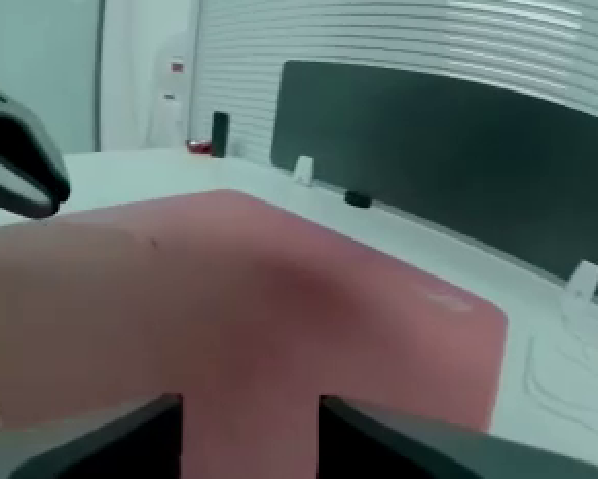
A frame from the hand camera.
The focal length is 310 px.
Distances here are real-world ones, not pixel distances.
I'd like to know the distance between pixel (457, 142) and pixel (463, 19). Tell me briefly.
Estimated: 21.5 centimetres.
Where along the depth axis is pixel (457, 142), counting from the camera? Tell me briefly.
It's roughly 47.4 centimetres from the lens.
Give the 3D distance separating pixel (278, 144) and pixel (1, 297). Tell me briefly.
60.6 centimetres or so.
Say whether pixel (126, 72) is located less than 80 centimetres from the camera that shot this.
no
